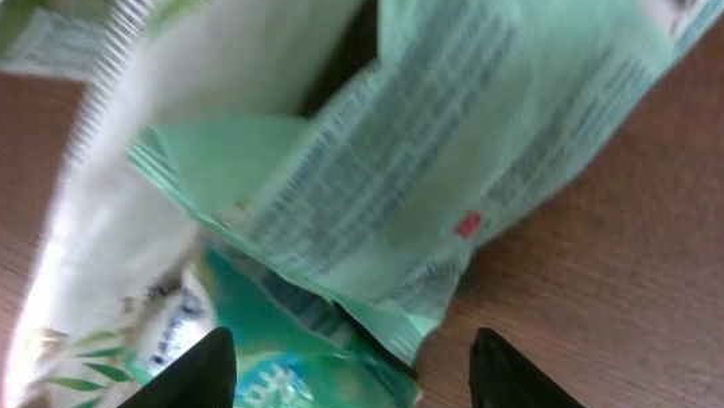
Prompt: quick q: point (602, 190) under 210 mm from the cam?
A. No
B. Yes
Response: B

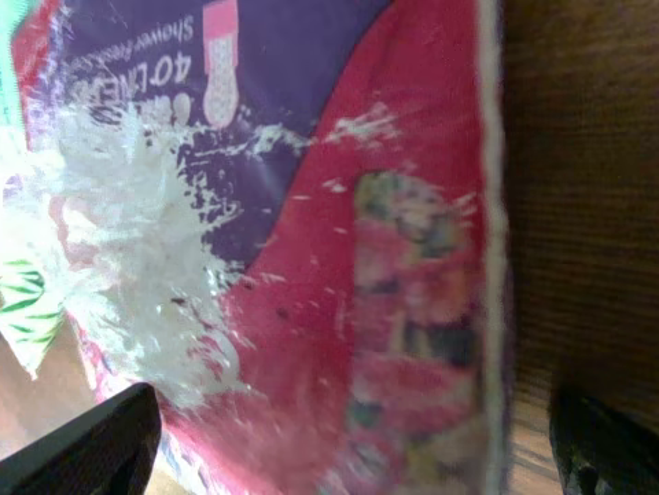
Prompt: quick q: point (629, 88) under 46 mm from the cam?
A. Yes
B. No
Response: B

